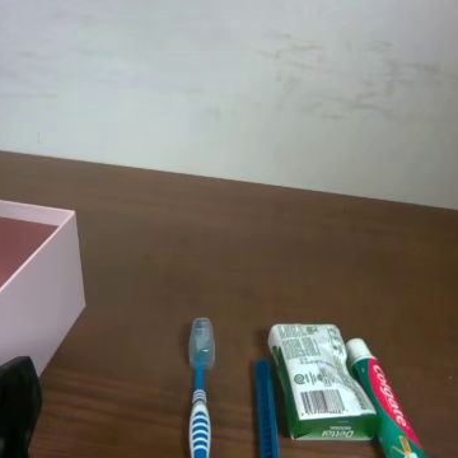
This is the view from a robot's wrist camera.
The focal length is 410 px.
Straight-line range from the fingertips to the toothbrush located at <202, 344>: 22 cm.
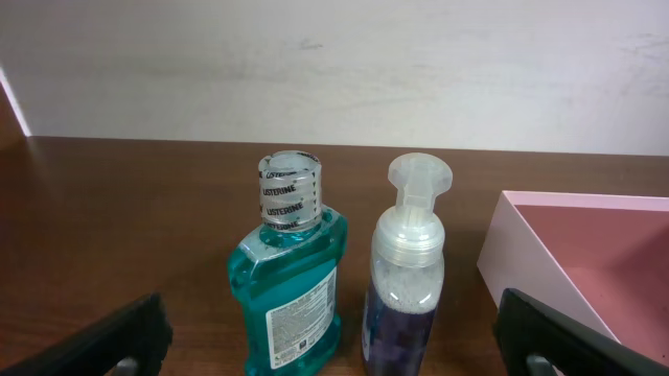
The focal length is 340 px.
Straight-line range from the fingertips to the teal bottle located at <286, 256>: 8 cm.
